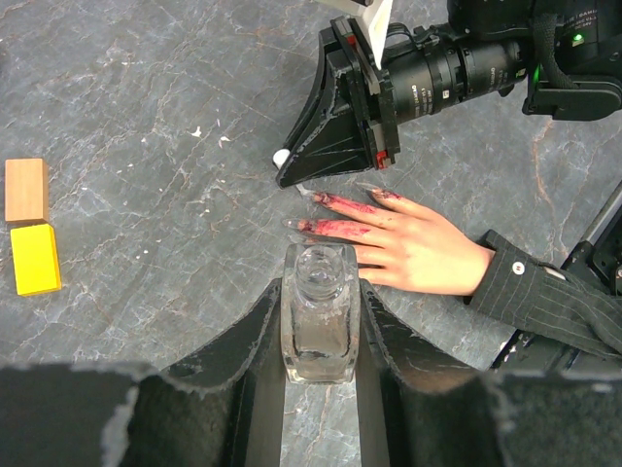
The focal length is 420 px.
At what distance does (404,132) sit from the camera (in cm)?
44.7

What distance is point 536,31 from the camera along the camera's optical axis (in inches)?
10.31

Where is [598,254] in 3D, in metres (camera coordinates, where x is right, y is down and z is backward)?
(0.325, 0.024, -0.459)

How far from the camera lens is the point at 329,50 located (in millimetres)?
291

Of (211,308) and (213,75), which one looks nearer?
(211,308)

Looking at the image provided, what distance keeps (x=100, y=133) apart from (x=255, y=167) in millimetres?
134

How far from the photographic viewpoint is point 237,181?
0.385 meters

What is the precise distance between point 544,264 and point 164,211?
356 millimetres

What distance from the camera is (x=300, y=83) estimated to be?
43.0 cm

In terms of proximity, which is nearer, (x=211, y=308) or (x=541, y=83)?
(x=541, y=83)

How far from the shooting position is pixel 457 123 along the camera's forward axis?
0.470 metres

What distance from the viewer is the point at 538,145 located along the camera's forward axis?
49.3cm

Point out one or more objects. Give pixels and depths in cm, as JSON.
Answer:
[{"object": "yellow block", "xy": [36, 258], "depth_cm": 31.6}, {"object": "wooden block", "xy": [26, 189], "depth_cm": 32.7}]

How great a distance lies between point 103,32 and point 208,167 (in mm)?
161

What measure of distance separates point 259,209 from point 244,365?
12.22 inches

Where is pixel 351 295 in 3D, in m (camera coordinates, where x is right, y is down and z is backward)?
(0.012, 0.018, -0.121)

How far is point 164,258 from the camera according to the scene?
0.351 m

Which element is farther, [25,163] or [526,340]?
[526,340]
